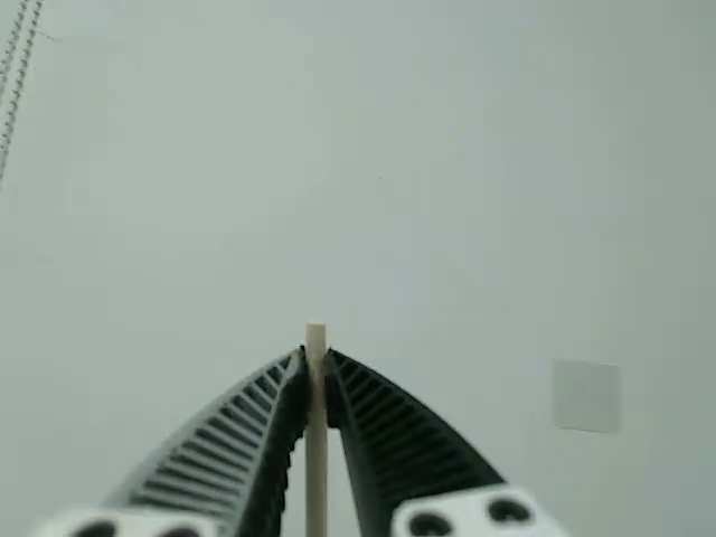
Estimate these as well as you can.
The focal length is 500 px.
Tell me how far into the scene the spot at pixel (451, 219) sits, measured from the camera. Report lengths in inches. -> Maybe 17.5 in.
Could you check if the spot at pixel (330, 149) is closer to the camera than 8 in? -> No.
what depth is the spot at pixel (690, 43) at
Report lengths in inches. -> It's roughly 19.2 in from the lens.
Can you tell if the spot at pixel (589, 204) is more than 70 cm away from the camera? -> No.
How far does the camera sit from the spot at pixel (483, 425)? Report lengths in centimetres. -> Estimated at 42.1 cm.
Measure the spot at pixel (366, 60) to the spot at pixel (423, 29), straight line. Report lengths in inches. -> Around 2.5 in, point to point.
